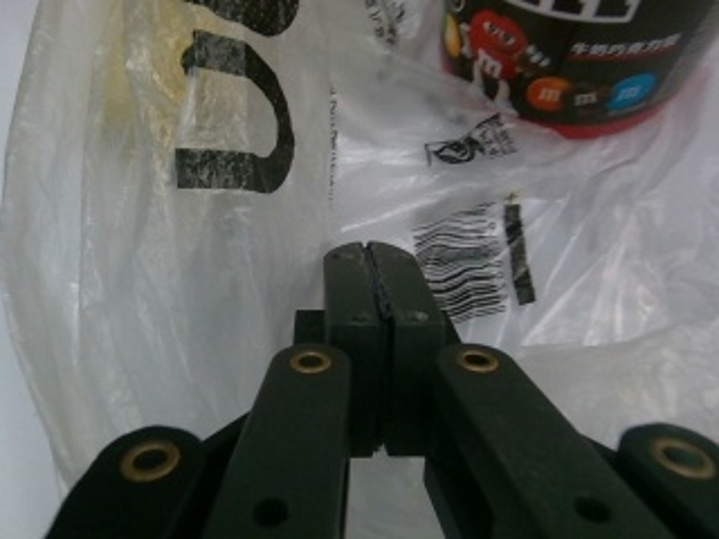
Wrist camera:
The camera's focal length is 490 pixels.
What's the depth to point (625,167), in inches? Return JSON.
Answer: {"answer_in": 4.7}
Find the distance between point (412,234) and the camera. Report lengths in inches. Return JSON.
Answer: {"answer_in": 4.1}
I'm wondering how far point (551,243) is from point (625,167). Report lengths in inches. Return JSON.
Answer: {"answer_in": 1.1}
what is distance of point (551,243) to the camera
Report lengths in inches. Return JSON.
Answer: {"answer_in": 4.5}
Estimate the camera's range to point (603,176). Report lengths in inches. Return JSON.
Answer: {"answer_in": 4.7}
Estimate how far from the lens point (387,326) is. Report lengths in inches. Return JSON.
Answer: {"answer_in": 3.0}
